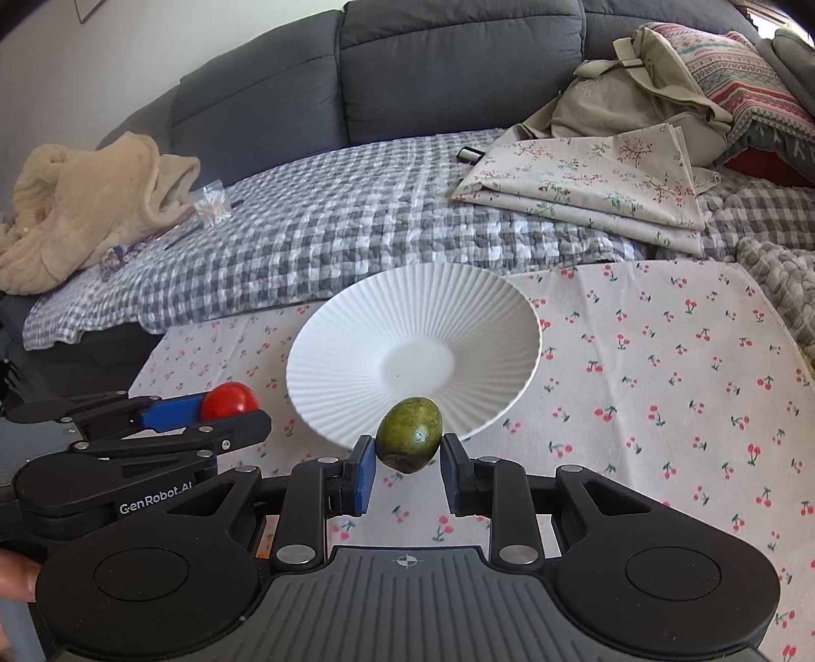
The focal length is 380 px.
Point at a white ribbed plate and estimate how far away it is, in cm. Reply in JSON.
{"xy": [451, 334], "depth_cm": 34.9}
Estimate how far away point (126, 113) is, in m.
0.974
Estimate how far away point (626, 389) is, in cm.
26.9
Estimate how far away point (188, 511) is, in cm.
7.0
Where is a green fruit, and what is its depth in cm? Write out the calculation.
Position in the image: (408, 435)
Edge pixels: (392, 468), (427, 399)
Span in pixels = √((427 - 392)² + (468 - 399)²) = 77 px
Physical span ≈ 2.9 cm
Distance = focal length × physical span / span in pixels = 380 × 2.9 / 77 = 14.3 cm
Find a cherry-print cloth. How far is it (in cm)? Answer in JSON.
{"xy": [672, 382], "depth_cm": 25.6}
